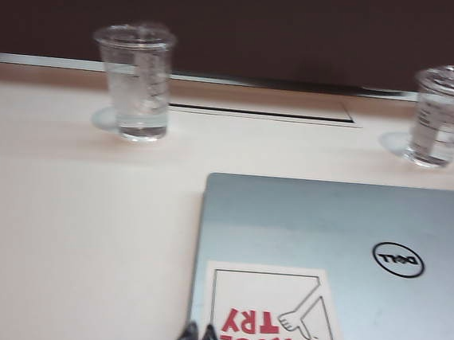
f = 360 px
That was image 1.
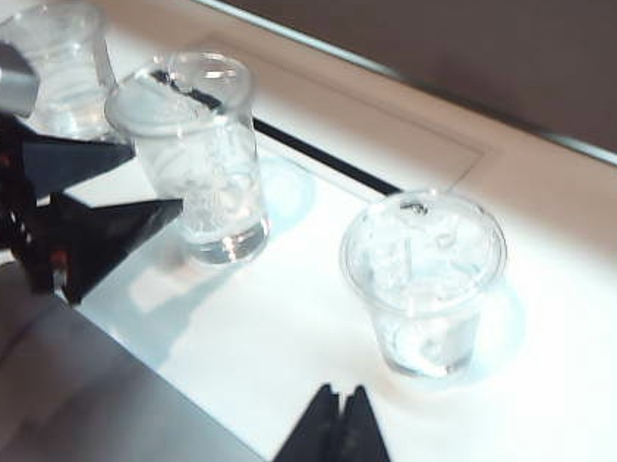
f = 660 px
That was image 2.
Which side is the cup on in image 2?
right
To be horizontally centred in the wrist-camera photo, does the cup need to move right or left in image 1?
right
